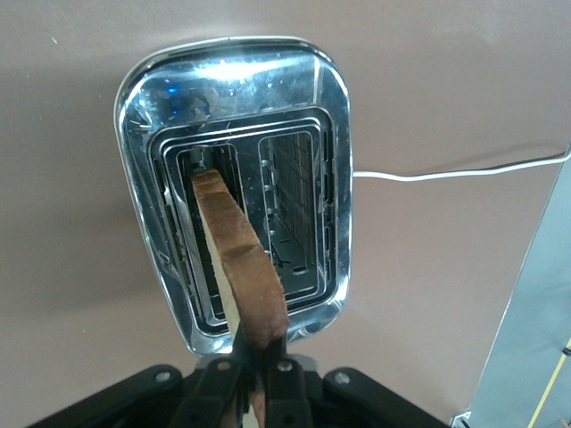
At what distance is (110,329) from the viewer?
1.495 feet

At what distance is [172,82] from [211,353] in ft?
0.683

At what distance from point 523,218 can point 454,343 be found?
297mm

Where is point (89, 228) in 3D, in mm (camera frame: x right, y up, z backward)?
(-226, -15, -391)

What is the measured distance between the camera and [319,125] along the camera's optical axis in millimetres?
231

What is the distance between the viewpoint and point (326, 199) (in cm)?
26.5

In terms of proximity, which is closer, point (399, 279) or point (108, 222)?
point (108, 222)

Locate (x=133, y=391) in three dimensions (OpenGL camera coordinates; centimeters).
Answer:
(-4.6, -5.3, -10.3)

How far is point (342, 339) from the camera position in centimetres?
60.8

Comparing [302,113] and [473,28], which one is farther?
[473,28]

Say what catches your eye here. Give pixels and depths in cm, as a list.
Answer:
- bread [239,254]: 15.1 cm

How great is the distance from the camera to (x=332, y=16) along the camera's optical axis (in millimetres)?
376

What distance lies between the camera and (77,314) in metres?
0.431

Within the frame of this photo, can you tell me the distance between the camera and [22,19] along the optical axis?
298 millimetres

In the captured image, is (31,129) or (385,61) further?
(385,61)

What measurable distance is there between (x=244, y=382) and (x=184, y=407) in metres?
0.039

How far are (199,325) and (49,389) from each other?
13.92 inches

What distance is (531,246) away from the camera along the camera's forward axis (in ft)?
2.392
